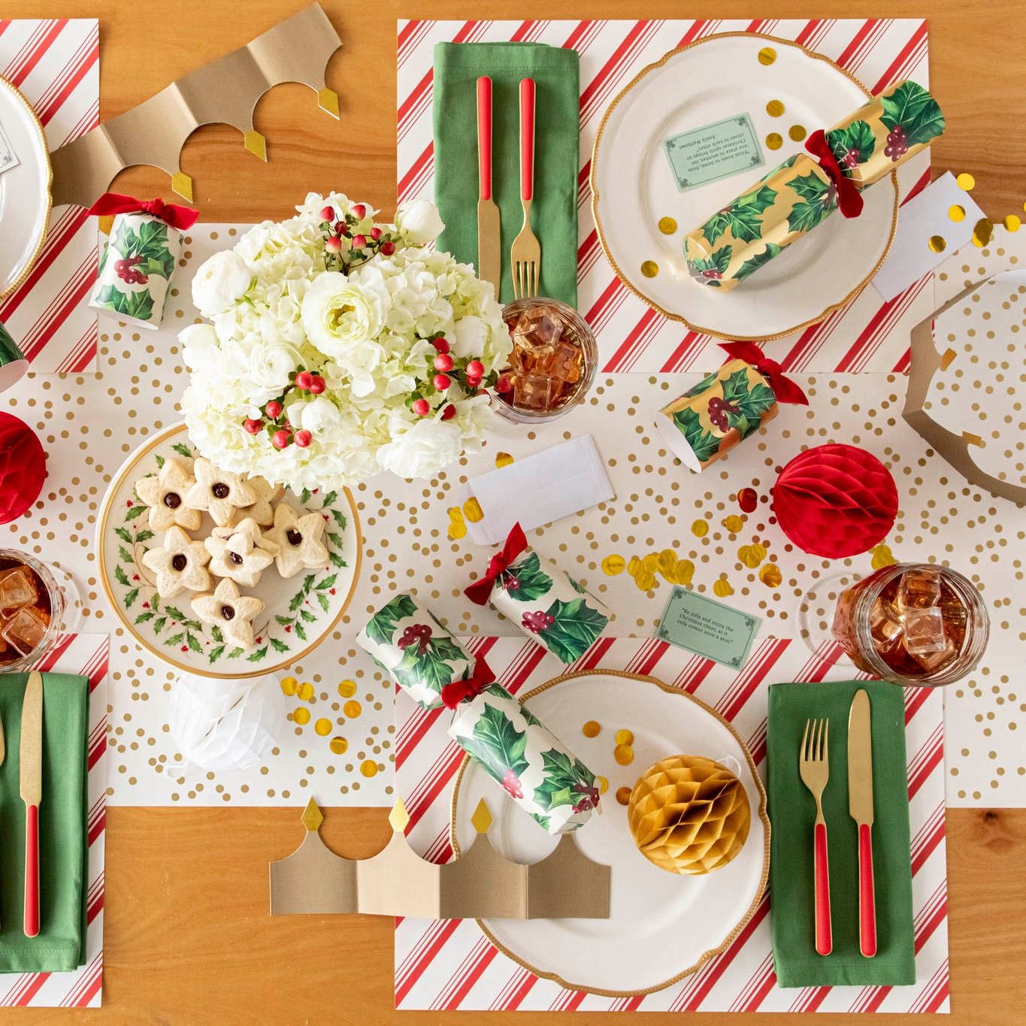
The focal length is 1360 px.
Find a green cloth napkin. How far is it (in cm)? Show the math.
Position in the image: (838, 840)
Opposite edges: (832, 682), (845, 984)
Span in the image = sqrt((845 - 832)^2 + (984 - 682)^2) = 302 px
True span: about 25.1 cm
Depth = focal length * true span / span in the image = 1360 * 25.1 / 302 = 113.0 cm
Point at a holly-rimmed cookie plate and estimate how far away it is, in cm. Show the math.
Position in the image: (177, 617)
Opposite edges: (96, 541), (343, 612)
Span in the image = sqrt((343 - 96)^2 + (612 - 541)^2) = 257 px
True span: about 19.8 cm
Depth = focal length * true span / span in the image = 1360 * 19.8 / 257 = 104.8 cm
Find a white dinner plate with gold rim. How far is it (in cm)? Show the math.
Position in the image: (640, 891)
Opposite edges: (612, 670), (634, 994)
Span in the image = sqrt((634 - 612)^2 + (994 - 670)^2) = 325 px
True span: about 26.8 cm
Depth = focal length * true span / span in the image = 1360 * 26.8 / 325 = 112.1 cm
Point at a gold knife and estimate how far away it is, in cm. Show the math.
Position in the image: (862, 811)
Opposite edges: (858, 689), (868, 956)
Span in the image = sqrt((868 - 858)^2 + (956 - 689)^2) = 267 px
True span: about 22.1 cm
Depth = focal length * true span / span in the image = 1360 * 22.1 / 267 = 112.6 cm
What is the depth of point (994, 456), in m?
1.16
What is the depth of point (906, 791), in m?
1.14
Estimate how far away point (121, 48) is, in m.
1.16
